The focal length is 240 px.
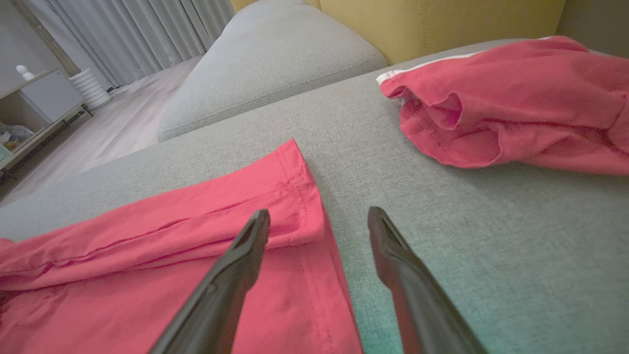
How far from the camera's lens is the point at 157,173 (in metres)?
0.266

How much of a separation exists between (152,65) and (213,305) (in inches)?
160.86

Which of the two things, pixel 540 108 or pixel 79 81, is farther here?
pixel 79 81

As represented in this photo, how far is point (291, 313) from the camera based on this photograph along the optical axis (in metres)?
0.124

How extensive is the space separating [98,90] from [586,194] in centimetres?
369.7

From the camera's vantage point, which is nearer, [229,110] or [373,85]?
[373,85]

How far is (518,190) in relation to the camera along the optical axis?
14.3 centimetres

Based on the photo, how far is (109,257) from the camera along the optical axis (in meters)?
0.165

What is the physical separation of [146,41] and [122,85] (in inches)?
27.50

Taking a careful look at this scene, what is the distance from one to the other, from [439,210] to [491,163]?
0.122ft

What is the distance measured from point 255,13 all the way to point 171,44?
2340 mm

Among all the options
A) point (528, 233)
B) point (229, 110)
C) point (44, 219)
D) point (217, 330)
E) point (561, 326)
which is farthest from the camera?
point (229, 110)

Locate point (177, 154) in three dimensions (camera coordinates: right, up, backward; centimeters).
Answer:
(-16.8, 5.2, -29.3)

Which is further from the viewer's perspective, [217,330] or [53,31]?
[53,31]

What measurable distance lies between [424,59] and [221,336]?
0.404m

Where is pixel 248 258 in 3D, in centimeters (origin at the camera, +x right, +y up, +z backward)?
(-2.3, -2.1, -8.2)

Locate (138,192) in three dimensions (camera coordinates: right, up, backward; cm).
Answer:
(-18.2, 0.4, -24.6)

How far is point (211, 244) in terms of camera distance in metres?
0.154

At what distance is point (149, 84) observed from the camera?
104.34 inches

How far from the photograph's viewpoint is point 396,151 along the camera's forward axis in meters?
0.190

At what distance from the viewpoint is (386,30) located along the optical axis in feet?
1.664

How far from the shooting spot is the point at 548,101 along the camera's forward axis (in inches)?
5.05

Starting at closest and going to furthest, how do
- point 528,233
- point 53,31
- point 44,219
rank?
1. point 528,233
2. point 44,219
3. point 53,31
